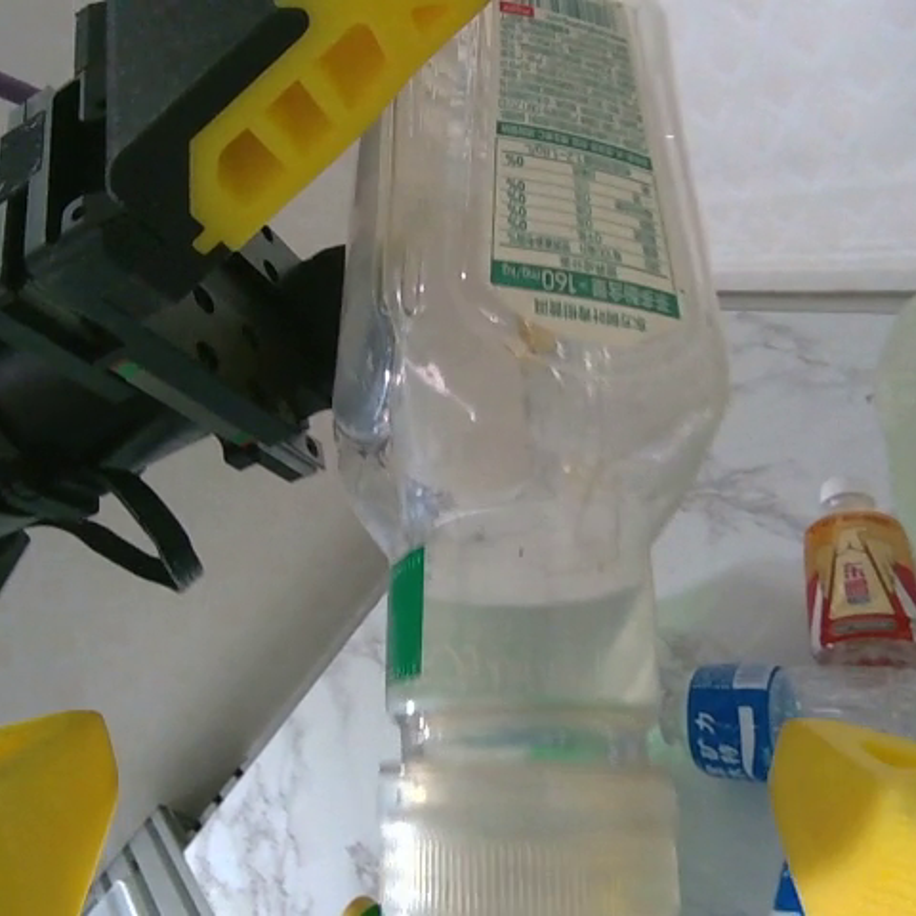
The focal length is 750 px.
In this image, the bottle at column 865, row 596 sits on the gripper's right.
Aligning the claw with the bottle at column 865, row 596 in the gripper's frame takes 23.4 centimetres right and 16.8 centimetres down.
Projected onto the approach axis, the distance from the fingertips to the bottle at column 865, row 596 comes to 28.0 centimetres.
